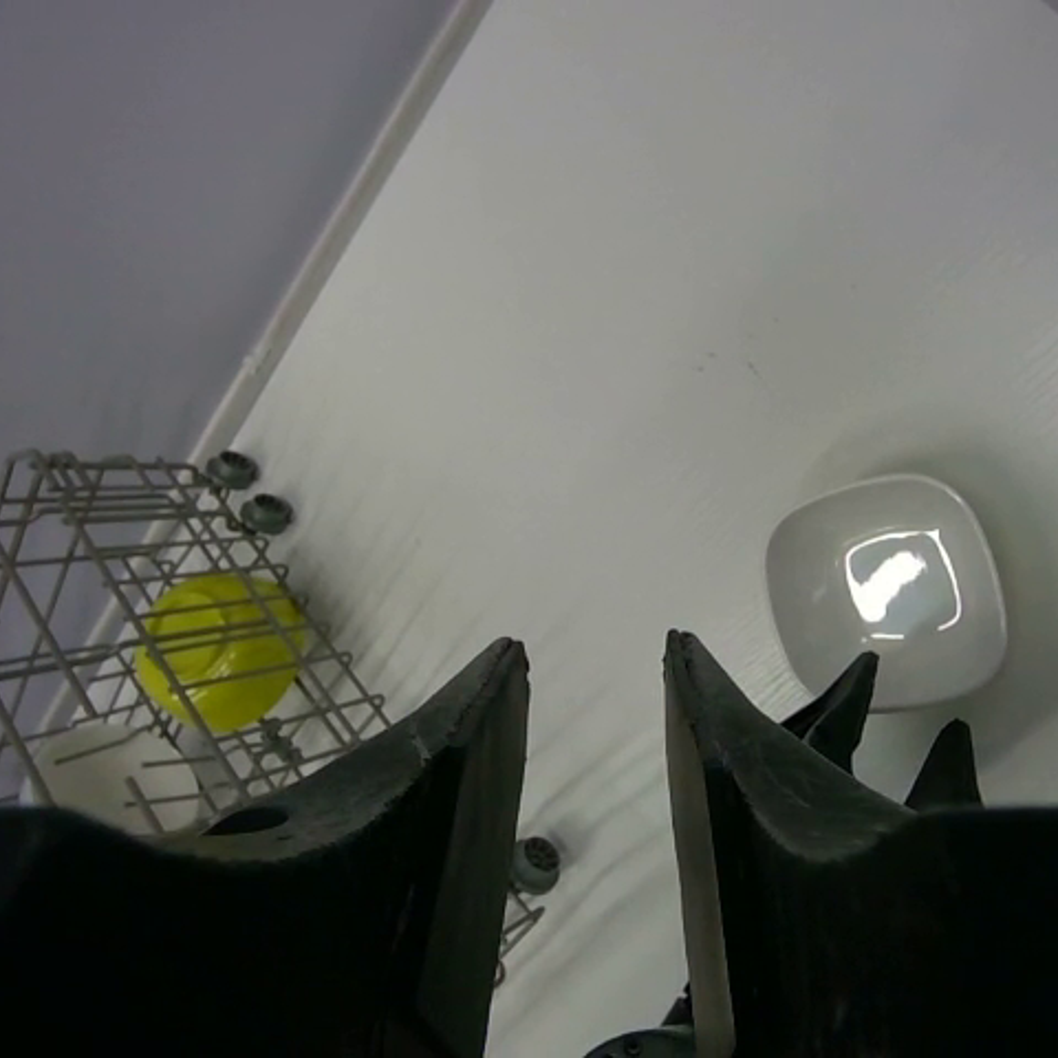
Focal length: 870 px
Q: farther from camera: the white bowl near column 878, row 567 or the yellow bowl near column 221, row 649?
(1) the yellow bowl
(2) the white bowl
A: (1) the yellow bowl
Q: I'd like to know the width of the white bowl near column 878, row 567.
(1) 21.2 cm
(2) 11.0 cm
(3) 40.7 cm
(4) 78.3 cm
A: (2) 11.0 cm
